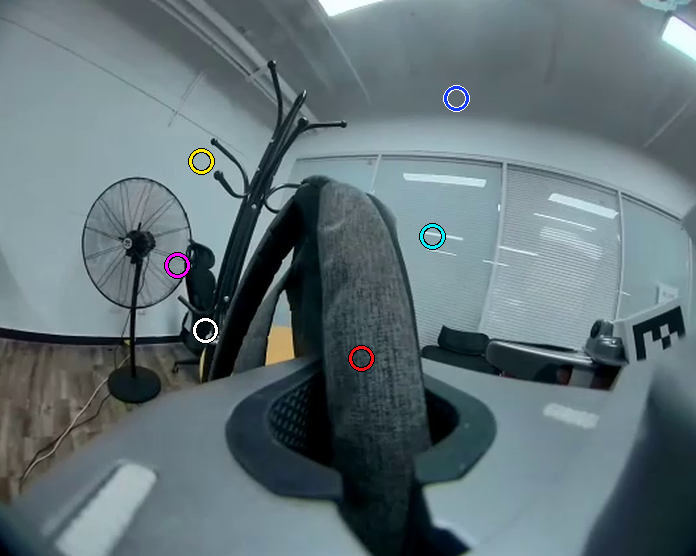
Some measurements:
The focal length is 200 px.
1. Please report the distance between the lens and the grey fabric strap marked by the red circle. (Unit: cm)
Around 5.7 cm
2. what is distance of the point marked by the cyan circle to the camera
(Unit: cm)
Around 136.2 cm
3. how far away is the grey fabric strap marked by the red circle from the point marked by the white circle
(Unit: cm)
Around 159.3 cm
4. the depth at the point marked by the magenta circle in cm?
Around 97.5 cm
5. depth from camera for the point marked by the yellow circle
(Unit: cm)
Around 133.7 cm
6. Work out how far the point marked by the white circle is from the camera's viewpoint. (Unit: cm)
Around 123.8 cm
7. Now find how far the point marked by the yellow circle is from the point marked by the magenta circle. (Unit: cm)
Around 104.1 cm
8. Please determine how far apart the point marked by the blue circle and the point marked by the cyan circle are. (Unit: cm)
Around 138.8 cm
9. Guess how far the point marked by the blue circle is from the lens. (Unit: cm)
Around 125.5 cm
